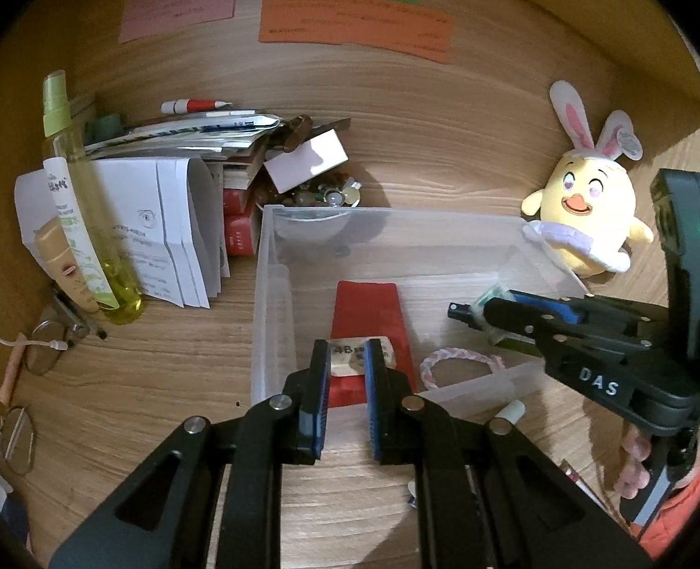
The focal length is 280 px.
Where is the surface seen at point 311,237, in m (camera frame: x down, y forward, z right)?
(-0.039, 0.227, -0.032)

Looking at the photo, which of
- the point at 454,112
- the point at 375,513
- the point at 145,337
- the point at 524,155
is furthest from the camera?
the point at 524,155

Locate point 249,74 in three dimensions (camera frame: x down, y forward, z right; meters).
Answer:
(-0.221, 0.225, -0.107)

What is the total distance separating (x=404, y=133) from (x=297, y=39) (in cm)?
16.7

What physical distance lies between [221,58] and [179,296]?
24.9 cm

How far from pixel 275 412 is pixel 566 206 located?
1.301ft

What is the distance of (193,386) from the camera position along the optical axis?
0.563 ft

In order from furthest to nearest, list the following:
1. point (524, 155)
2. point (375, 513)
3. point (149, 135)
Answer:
point (524, 155), point (149, 135), point (375, 513)

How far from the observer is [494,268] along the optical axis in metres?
0.296

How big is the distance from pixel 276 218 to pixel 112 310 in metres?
0.171

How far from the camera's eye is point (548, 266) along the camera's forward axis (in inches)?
8.75

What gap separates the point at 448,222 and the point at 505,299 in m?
0.096

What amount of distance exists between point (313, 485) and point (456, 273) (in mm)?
244

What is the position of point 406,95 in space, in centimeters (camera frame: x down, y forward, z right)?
(-21.4, 26.4, 6.5)

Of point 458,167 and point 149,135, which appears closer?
point 149,135

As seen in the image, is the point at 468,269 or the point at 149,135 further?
the point at 468,269

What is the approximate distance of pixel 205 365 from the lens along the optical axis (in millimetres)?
185

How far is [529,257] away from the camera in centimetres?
24.9

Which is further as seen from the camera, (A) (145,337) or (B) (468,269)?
(B) (468,269)

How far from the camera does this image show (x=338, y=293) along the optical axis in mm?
245

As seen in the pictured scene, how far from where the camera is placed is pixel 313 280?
0.842ft

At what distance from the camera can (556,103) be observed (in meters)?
0.254

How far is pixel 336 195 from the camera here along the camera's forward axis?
26.6cm
